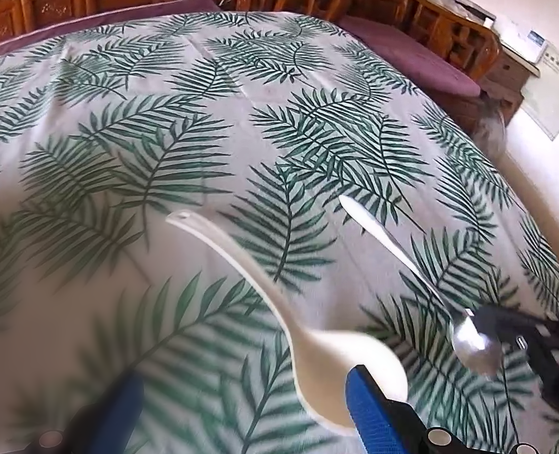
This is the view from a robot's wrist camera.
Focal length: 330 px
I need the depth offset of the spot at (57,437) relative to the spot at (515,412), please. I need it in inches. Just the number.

-4.3

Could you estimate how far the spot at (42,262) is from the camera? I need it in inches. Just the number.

6.5

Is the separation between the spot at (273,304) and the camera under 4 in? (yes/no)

no

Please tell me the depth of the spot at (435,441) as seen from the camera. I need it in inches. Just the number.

2.7

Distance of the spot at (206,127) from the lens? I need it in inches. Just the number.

10.7

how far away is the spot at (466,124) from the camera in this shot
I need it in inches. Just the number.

41.5

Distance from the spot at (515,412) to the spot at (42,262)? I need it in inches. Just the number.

13.4

